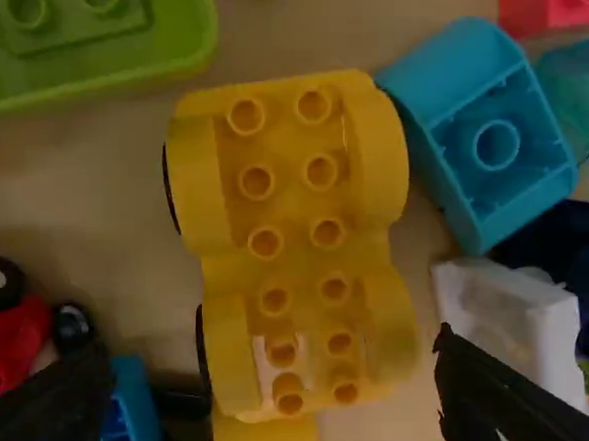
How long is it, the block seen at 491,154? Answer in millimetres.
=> 60
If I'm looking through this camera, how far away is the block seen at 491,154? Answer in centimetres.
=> 11.2
